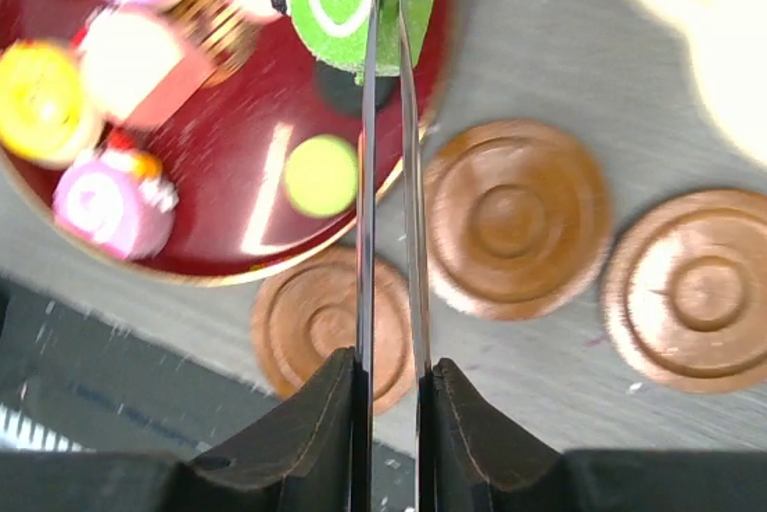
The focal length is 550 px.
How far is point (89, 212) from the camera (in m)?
0.312
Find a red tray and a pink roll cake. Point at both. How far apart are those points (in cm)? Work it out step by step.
Red tray: at (239, 233), depth: about 33.3 cm
Pink roll cake: at (113, 203), depth: about 30.8 cm
Offset across the image: about 6.7 cm
Depth offset = 33.3 - 30.8 = 2.5 cm
Distance = sqrt(offset across the image^2 + depth offset^2) = sqrt(6.7^2 + 2.5^2) = 7.2 cm
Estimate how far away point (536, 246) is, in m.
0.297
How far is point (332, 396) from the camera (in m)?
0.110
